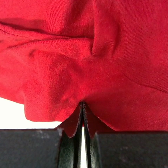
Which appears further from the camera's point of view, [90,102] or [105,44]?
[90,102]

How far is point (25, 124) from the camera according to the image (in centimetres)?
21.6

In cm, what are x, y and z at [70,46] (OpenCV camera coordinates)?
(-1.1, -3.1, 11.3)

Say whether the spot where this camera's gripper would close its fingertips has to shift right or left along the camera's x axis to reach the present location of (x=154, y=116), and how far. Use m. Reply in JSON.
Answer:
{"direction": "right", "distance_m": 0.061}

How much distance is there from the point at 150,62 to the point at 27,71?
0.122 metres

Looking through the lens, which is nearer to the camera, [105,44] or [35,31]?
[105,44]

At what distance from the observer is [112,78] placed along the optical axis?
117 mm

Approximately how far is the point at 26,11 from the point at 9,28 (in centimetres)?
2.4

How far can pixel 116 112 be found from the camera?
13.0 centimetres

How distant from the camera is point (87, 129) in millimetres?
80

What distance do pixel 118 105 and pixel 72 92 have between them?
46 millimetres

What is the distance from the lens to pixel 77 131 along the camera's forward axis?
0.254ft

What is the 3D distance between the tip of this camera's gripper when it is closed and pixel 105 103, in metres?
0.029

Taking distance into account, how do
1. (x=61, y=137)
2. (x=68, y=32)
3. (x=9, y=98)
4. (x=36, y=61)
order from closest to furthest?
(x=61, y=137) → (x=68, y=32) → (x=36, y=61) → (x=9, y=98)

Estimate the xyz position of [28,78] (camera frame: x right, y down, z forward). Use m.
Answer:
(-0.062, -0.006, 0.155)

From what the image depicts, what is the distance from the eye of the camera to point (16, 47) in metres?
0.137

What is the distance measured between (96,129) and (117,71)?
5.4cm

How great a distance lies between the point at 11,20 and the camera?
0.132 meters

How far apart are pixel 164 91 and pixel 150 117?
0.028 metres

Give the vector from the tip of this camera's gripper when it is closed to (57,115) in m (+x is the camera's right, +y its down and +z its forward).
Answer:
(-0.029, 0.015, 0.006)

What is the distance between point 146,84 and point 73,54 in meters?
0.064

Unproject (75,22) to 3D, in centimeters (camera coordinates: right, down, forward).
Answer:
(-0.7, -4.9, 10.9)

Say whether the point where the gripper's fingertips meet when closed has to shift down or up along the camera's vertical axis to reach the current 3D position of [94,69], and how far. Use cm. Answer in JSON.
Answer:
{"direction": "up", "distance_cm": 3.3}

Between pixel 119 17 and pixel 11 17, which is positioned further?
pixel 11 17

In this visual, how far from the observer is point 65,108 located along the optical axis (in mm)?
149

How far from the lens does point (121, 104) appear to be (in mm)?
125

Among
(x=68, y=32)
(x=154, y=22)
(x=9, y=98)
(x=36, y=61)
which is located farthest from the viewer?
(x=9, y=98)
